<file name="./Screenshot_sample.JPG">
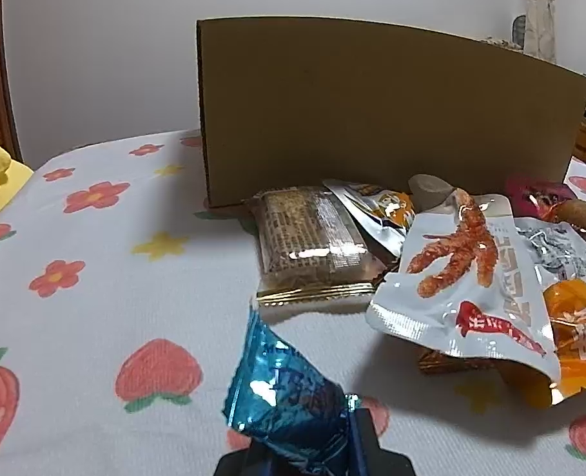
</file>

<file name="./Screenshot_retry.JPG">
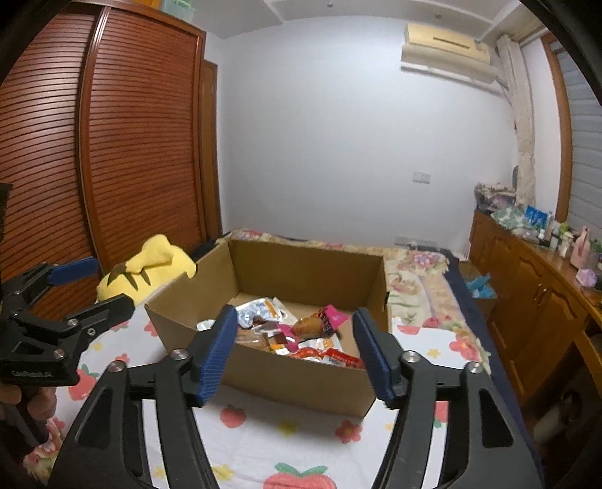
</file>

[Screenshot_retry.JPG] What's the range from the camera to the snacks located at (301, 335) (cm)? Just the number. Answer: 35
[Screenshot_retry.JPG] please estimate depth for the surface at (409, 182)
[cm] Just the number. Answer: 178
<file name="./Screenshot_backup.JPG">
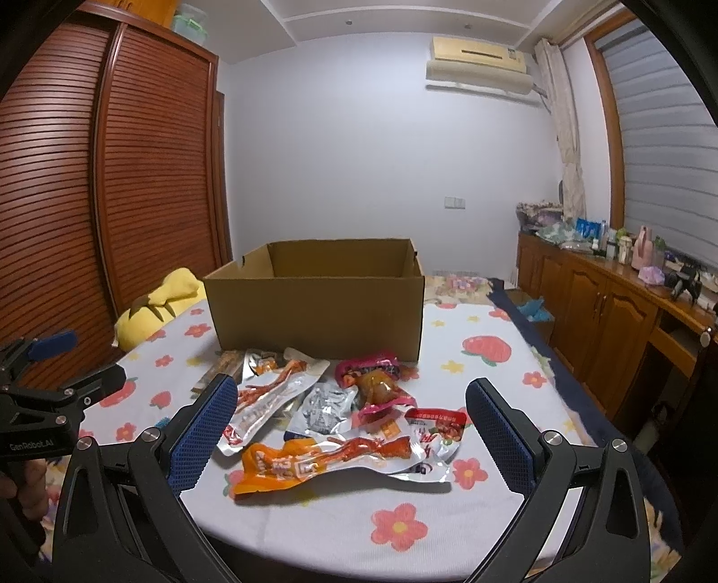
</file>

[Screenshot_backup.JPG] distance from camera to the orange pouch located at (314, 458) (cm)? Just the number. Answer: 21
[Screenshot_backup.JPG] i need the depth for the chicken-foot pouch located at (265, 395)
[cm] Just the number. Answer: 28
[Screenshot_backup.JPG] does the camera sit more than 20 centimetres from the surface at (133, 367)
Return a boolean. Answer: True
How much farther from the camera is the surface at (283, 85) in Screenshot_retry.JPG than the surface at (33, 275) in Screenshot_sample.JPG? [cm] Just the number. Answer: 153
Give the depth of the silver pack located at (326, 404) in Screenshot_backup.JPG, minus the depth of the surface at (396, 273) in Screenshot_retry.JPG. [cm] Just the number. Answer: -85
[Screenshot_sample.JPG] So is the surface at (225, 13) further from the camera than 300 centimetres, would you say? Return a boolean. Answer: False
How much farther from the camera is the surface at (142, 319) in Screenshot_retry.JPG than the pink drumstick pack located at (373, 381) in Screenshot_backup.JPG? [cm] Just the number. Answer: 12
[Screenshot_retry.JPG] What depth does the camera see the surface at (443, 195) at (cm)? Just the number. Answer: 171
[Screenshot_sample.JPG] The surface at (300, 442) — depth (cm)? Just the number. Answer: 9
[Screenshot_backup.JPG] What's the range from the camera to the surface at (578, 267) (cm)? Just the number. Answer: 116
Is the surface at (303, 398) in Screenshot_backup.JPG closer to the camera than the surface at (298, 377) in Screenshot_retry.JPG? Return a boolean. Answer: False
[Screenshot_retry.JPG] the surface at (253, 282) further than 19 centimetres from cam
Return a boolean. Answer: True
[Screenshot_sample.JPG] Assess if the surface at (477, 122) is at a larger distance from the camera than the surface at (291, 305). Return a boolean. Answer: True
